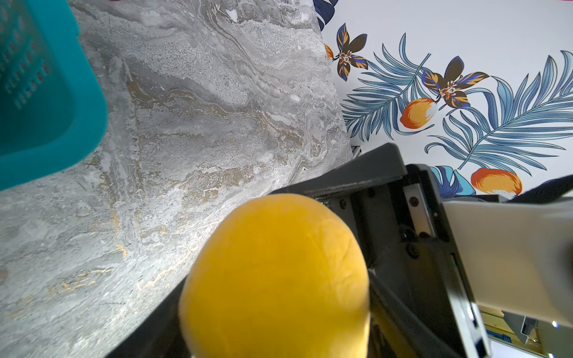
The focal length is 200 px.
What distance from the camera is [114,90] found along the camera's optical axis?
201 mm

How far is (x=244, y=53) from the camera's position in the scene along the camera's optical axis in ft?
1.08

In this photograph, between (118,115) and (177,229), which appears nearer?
(118,115)

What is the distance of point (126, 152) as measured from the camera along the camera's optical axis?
206 mm

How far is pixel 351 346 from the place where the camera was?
66 mm

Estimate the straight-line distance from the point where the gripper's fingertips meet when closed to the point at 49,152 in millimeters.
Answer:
130

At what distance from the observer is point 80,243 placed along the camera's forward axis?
17.9 cm

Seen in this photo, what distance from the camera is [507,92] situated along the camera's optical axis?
432mm

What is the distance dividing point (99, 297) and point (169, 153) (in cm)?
14.4

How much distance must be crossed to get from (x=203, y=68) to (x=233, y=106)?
6.1 centimetres

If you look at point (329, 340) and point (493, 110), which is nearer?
point (329, 340)

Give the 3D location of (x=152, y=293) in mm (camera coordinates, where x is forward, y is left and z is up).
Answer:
(219, 141, -127)

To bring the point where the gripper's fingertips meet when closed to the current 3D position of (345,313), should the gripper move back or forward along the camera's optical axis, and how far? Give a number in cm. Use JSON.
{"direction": "back", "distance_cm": 2.8}

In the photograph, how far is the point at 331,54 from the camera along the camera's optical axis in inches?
23.84

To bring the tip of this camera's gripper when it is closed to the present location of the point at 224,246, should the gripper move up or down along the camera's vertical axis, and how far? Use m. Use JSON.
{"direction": "up", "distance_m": 0.024}

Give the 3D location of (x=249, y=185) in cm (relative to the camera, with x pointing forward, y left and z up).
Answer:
(32.5, 5.3, -2.4)

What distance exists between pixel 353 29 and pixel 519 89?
0.38 m

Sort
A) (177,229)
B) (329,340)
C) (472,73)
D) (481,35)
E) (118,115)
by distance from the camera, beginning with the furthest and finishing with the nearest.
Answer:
(472,73) → (481,35) → (177,229) → (118,115) → (329,340)

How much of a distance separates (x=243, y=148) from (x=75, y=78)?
0.22 meters

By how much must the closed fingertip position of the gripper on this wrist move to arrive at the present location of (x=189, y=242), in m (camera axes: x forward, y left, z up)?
(0.155, 0.116, -0.035)

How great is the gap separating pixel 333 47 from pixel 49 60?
2.059 feet

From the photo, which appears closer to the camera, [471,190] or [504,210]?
[504,210]

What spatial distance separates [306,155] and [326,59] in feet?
0.89

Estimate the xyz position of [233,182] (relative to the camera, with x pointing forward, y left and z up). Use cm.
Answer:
(30.3, 7.3, -1.8)

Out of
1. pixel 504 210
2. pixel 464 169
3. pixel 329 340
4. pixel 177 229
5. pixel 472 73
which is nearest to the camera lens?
pixel 329 340

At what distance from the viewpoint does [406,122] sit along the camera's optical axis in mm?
572

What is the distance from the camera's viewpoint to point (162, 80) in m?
0.23
